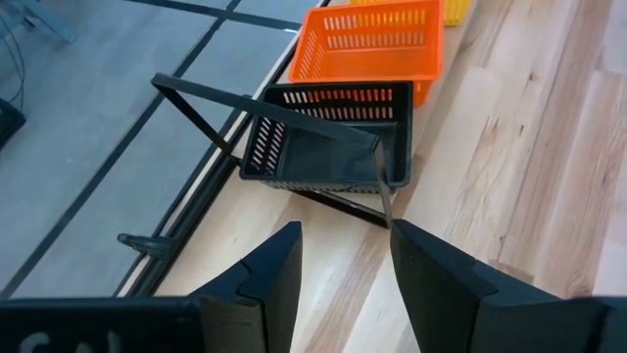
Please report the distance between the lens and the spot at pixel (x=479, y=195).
From the lens, the spot at pixel (x=479, y=195) is about 33.7 cm away.

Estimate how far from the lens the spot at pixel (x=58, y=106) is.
The distance from the camera to the spot at pixel (x=58, y=106) is 203.2 cm.

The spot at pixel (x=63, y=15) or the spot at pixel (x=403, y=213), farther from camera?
Checking the spot at pixel (x=63, y=15) against the spot at pixel (x=403, y=213), the farther from the camera turns out to be the spot at pixel (x=63, y=15).

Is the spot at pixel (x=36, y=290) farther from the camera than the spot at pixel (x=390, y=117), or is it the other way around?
Between the spot at pixel (x=36, y=290) and the spot at pixel (x=390, y=117), the greater distance from the camera belongs to the spot at pixel (x=36, y=290).

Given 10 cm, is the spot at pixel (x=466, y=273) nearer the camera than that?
yes

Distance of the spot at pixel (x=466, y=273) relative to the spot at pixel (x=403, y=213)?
Straight-line distance, the spot at pixel (x=403, y=213) to the spot at pixel (x=466, y=273): 28.9 cm.

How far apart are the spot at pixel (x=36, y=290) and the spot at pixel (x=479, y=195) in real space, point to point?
The actual distance between the spot at pixel (x=36, y=290) and the spot at pixel (x=479, y=195) is close to 190.5 cm.

